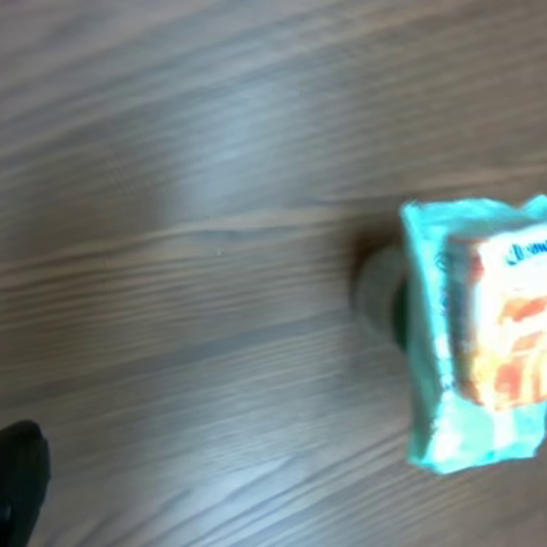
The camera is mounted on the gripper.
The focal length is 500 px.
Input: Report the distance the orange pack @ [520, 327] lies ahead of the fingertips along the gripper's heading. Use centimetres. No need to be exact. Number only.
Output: 10
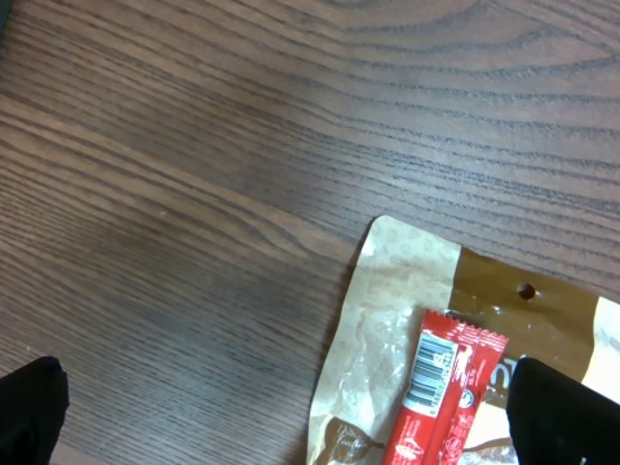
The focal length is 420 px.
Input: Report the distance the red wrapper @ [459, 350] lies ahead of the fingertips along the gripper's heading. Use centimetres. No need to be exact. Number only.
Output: 6
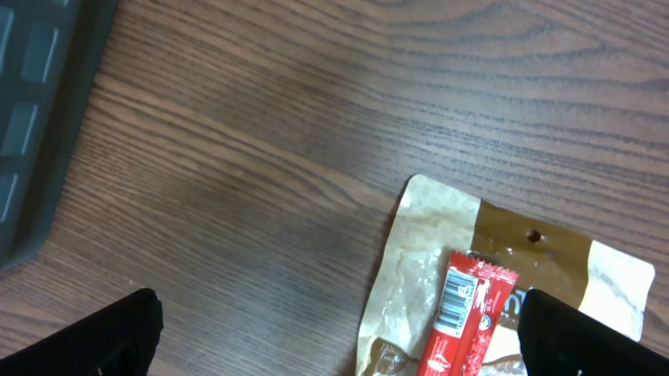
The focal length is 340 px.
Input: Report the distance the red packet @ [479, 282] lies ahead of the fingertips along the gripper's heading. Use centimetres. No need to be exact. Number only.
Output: 6
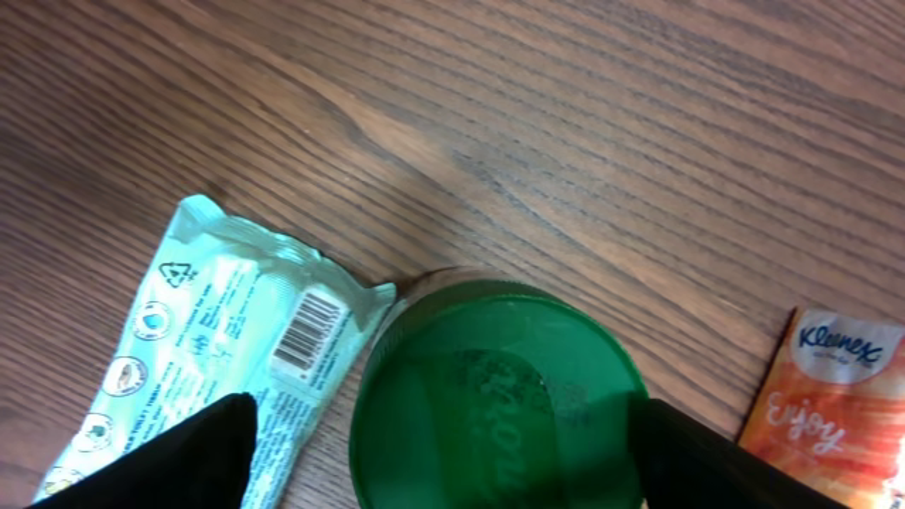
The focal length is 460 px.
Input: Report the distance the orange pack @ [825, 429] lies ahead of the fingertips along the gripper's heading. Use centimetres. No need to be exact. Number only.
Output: 4
